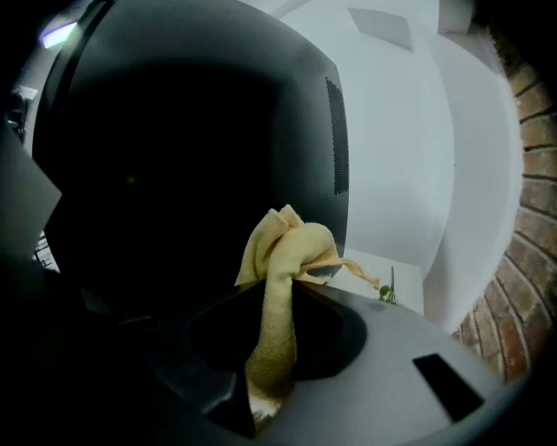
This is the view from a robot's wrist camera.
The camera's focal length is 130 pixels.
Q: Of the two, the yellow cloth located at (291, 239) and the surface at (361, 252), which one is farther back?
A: The surface at (361, 252)
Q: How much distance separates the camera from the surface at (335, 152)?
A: 19.1 cm
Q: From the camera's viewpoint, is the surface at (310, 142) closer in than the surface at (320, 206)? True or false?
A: True
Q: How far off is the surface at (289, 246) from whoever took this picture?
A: 10.8 cm
